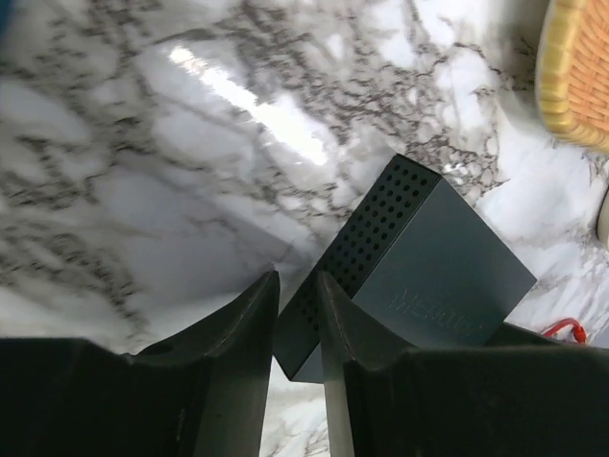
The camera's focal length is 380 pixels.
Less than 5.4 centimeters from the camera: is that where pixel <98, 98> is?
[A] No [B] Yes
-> A
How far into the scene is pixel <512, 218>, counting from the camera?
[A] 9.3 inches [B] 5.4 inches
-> A
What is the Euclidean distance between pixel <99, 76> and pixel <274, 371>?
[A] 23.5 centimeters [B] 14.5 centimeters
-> B
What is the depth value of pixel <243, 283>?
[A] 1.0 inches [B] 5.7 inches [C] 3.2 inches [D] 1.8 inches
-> B
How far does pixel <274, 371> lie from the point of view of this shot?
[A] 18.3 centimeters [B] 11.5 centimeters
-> A
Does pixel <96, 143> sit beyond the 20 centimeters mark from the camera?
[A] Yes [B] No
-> B
